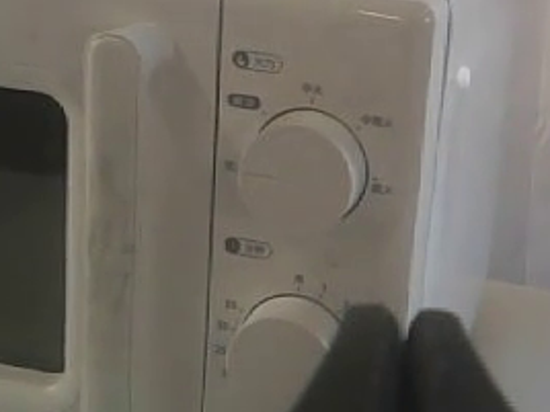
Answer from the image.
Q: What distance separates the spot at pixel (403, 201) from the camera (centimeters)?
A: 37.1 centimeters
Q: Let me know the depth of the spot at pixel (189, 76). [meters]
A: 0.380 meters
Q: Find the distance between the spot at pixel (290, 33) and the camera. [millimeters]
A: 364 millimeters
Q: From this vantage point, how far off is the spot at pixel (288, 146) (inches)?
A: 14.4 inches
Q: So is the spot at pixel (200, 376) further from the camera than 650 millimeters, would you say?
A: no
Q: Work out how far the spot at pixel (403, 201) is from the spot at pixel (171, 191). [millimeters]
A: 90 millimeters
